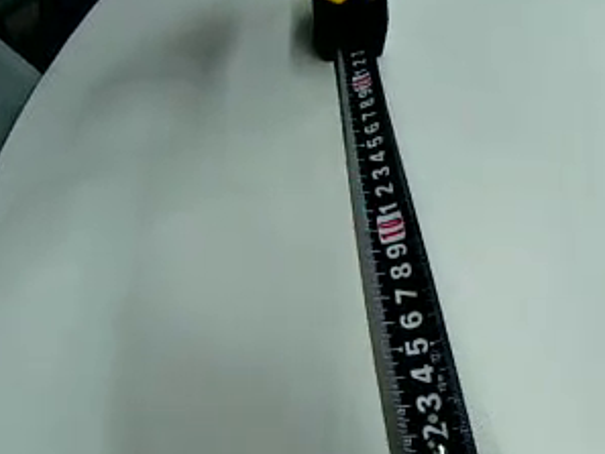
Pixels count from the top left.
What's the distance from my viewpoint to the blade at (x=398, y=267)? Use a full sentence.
By my estimate, the blade at (x=398, y=267) is 0.154 meters from the camera.

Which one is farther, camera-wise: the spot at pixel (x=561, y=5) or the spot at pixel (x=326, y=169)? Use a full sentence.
Between the spot at pixel (x=561, y=5) and the spot at pixel (x=326, y=169), the one lying at greater depth is the spot at pixel (x=561, y=5).

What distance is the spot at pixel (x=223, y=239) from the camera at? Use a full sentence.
The distance between the camera and the spot at pixel (x=223, y=239) comes out to 0.192 meters.

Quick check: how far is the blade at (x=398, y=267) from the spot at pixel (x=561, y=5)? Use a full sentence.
Taking depth into account, the blade at (x=398, y=267) and the spot at pixel (x=561, y=5) are 0.291 meters apart.

